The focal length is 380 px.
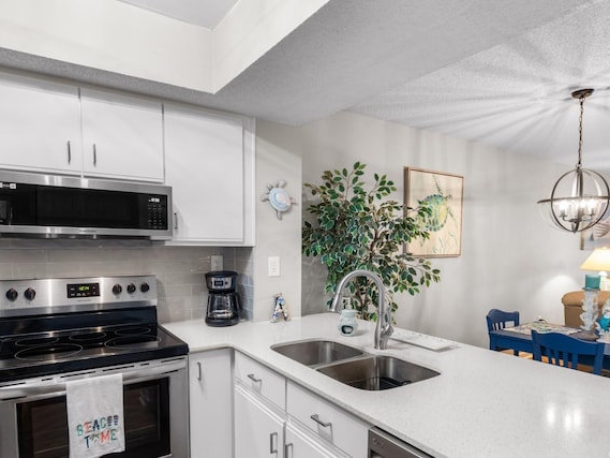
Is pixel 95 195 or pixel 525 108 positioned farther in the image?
pixel 525 108

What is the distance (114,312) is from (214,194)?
0.86 metres

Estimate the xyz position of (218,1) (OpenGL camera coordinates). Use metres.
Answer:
(-0.40, 1.04, -1.70)

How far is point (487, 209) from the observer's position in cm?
418

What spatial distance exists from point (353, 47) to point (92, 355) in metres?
1.66

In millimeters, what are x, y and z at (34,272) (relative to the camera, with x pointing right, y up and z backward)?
(-1431, -233, -1944)

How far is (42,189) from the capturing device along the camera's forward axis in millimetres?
1653

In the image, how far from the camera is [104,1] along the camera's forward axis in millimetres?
1649

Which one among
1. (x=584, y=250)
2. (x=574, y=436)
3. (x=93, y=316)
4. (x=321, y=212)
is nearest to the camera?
(x=574, y=436)

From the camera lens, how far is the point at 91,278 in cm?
201

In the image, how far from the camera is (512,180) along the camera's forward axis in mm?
4447

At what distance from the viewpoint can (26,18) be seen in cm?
149

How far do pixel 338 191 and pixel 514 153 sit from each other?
269 centimetres

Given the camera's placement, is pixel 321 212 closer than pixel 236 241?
No

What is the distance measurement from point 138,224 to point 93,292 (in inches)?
19.2

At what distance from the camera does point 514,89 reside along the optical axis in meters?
2.63

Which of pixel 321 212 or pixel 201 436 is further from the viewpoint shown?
pixel 321 212

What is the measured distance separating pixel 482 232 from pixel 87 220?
379cm

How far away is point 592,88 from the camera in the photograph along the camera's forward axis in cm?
261

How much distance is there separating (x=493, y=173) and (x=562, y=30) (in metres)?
2.46

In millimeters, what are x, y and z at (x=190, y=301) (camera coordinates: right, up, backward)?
(-742, -471, -2400)

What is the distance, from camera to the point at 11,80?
64.3 inches

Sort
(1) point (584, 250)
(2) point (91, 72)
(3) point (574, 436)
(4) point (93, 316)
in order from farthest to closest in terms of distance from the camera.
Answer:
(1) point (584, 250) > (4) point (93, 316) > (2) point (91, 72) > (3) point (574, 436)
